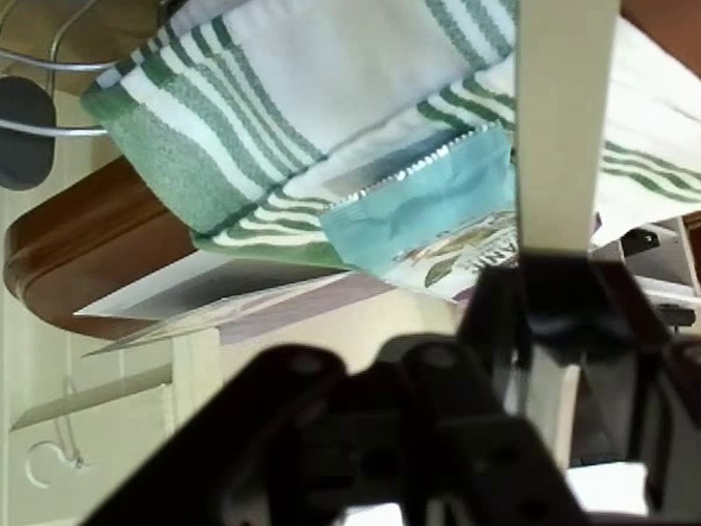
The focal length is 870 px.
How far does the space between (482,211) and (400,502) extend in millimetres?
241

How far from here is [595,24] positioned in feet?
0.446

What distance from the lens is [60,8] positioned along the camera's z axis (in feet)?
1.500

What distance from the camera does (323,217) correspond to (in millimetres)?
372

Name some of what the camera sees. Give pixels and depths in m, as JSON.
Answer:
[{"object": "knife", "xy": [573, 26], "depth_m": 0.137}]

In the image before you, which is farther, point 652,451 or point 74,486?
point 74,486

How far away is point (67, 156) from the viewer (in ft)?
1.658

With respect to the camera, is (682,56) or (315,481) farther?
(682,56)

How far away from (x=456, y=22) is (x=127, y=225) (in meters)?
0.244

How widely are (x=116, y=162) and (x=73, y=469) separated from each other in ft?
1.309

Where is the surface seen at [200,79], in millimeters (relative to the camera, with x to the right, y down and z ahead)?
(-65, -81, 382)

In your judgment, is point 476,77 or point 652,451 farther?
point 476,77

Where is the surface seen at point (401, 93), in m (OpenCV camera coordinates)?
(0.021, -0.069, 0.349)

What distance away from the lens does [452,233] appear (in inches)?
14.54

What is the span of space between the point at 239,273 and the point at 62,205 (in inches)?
4.68

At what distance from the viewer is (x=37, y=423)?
32.49 inches

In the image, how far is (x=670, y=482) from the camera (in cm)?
11.4

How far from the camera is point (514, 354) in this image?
0.410ft
